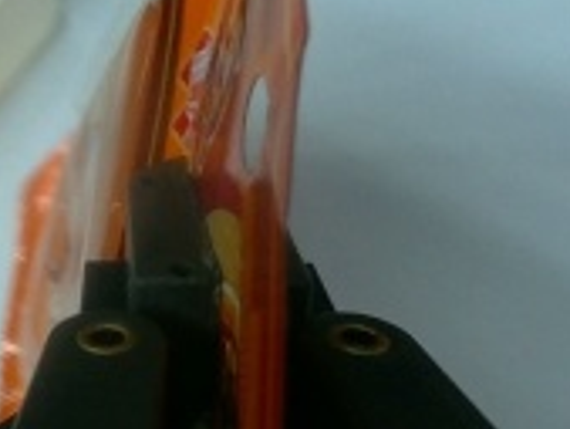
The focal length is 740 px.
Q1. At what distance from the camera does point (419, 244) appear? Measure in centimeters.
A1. 27.3 centimeters.

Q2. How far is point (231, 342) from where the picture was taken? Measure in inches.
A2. 3.2 inches.

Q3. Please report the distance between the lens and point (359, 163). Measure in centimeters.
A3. 28.8 centimeters.

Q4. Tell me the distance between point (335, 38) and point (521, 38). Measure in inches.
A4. 2.7 inches.

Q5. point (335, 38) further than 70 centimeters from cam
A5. No.

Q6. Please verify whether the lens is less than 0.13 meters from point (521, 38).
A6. No.

